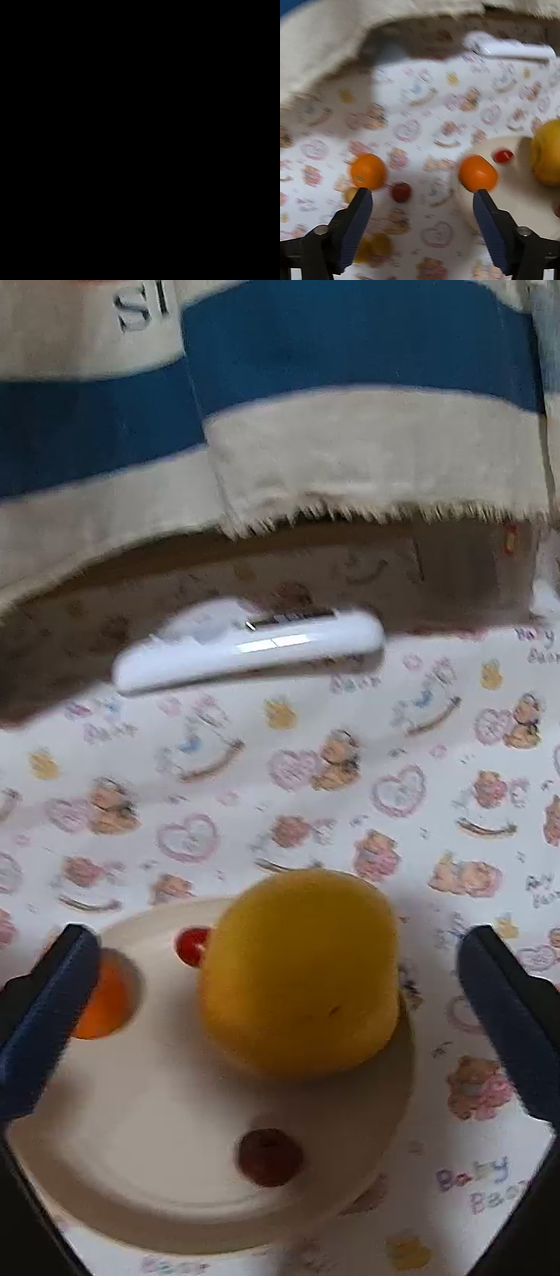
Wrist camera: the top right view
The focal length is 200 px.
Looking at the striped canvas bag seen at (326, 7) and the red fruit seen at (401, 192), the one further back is the red fruit.
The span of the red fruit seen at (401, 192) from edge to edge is 2.6 centimetres.
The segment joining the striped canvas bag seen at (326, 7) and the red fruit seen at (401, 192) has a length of 20.3 centimetres.
